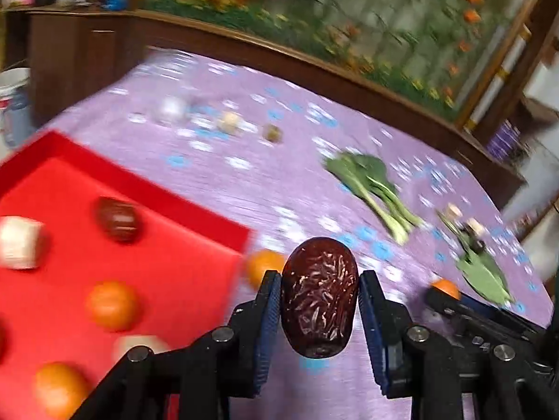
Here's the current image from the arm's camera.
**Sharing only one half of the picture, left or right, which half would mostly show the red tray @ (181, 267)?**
left

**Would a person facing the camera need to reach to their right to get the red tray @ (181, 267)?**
yes

